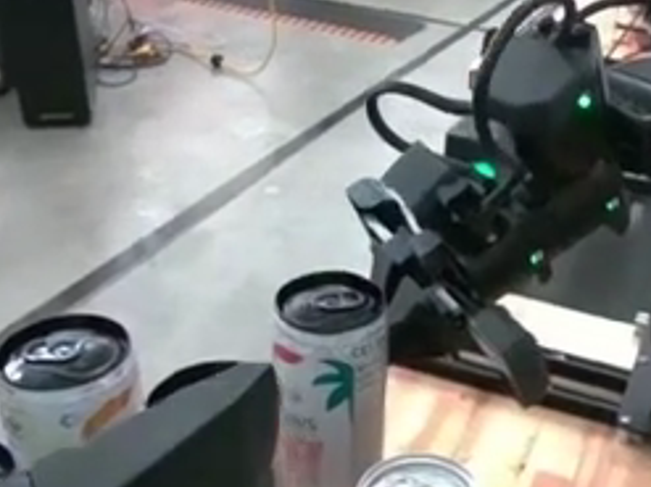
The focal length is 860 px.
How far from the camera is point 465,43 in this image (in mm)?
4832

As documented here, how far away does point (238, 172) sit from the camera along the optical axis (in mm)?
3459

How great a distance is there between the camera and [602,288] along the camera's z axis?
2.389 metres

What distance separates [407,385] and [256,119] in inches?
123.39

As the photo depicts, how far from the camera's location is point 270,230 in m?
3.078

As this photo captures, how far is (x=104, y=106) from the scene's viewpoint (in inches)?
159.25

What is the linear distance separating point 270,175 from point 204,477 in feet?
11.090

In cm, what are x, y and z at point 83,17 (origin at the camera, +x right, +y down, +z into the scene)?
(-95.2, -92.4, 378.8)

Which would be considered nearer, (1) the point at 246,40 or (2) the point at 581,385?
(2) the point at 581,385

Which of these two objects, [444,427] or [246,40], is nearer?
[444,427]

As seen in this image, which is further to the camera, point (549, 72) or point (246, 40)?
point (246, 40)

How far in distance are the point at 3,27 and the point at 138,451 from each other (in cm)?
393.5

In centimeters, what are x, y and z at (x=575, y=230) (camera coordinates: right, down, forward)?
(14.8, -0.8, 48.8)

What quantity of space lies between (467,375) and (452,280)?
442 mm

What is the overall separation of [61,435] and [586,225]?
295 millimetres

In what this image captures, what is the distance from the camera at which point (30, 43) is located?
374.1 centimetres

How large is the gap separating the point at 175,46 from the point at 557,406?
417.5 centimetres

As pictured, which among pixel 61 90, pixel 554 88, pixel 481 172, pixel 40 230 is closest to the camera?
pixel 554 88

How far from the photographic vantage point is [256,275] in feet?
9.254

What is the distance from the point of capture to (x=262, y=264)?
9.404 feet

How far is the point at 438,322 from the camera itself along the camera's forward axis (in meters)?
0.477

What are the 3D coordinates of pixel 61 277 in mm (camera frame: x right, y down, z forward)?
(-775, 106, 2839)

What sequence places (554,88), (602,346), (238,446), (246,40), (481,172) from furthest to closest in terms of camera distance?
1. (246,40)
2. (602,346)
3. (481,172)
4. (554,88)
5. (238,446)
